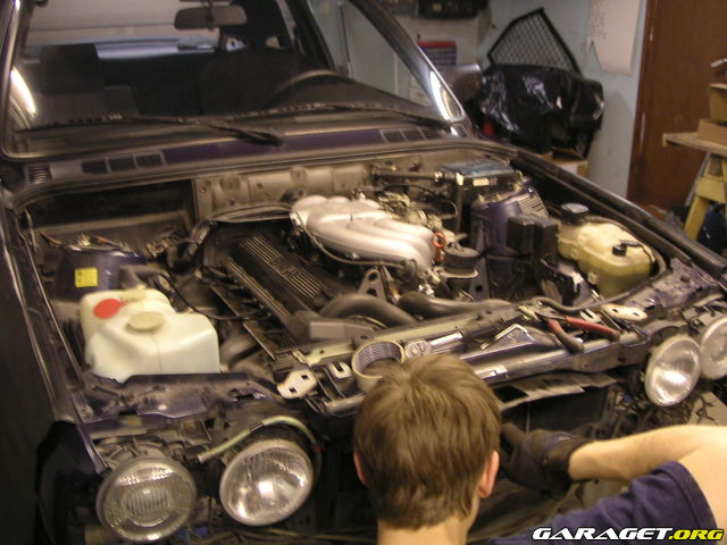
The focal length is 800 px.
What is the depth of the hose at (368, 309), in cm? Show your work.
Edge pixels: (323, 307), (416, 321)
Physical span ≈ 19.3 cm
Span in the image = √((416 - 323)² + (321 - 307)²) = 94 px
Depth = focal length · physical span / span in the image = 800 · 19.3 / 94 = 164.3 cm
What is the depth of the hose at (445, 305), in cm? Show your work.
Edge pixels: (400, 296), (506, 305)
Physical span ≈ 22.0 cm
Span in the image = √((506 - 400)² + (305 - 296)²) = 106 px
Depth = focal length · physical span / span in the image = 800 · 22.0 / 106 = 166.0 cm
